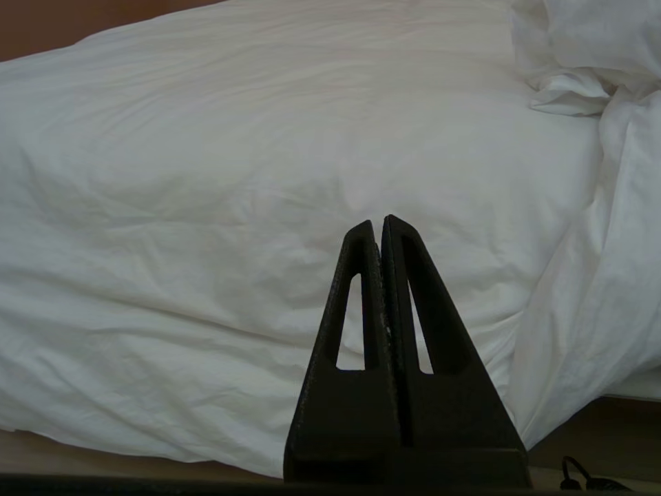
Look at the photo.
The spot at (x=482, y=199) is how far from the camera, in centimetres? The camera is 46.1 cm from the spot at (x=482, y=199).
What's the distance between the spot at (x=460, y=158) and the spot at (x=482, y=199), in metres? I'd say 0.052 m.
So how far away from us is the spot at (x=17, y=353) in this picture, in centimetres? It's 55.4 cm away.
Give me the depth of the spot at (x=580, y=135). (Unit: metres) 0.491 m from the camera.
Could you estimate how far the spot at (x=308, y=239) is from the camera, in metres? That's 0.480 m.
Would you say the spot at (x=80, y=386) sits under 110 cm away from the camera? Yes
